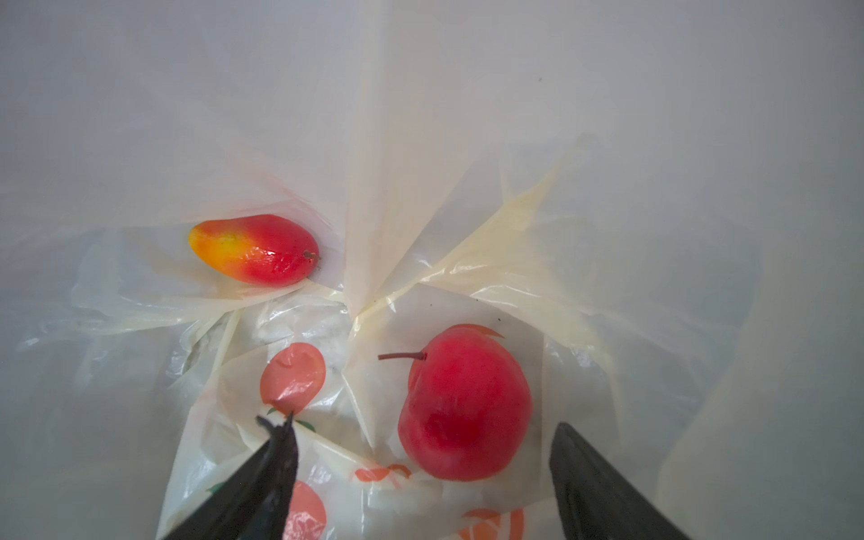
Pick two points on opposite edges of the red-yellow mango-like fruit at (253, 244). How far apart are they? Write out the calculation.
Physical span ≈ 4.1 cm
Edge pixels: (250, 216), (258, 285)
Span in pixels = √((258 − 250)² + (285 − 216)²) = 69 px
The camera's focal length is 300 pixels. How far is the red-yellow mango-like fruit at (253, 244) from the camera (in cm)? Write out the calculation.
Distance from the camera = focal length × physical span / span in pixels = 300 × 4.1 / 69 = 17.8 cm
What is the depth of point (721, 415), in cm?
15.1
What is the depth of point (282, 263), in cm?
18.8
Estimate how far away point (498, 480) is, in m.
0.152
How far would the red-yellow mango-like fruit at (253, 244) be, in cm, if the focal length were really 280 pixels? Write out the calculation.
Distance from the camera = focal length × physical span / span in pixels = 280 × 4.1 / 69 = 16.6 cm
